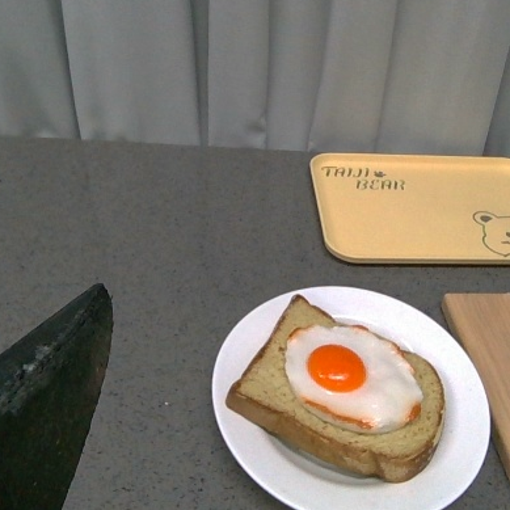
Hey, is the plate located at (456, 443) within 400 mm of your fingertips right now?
yes
